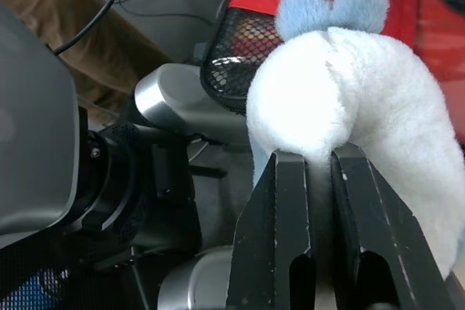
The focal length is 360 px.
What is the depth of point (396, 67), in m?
0.104
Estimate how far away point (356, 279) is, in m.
0.063
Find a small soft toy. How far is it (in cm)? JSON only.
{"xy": [343, 83], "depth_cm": 9.4}
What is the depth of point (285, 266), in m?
0.058
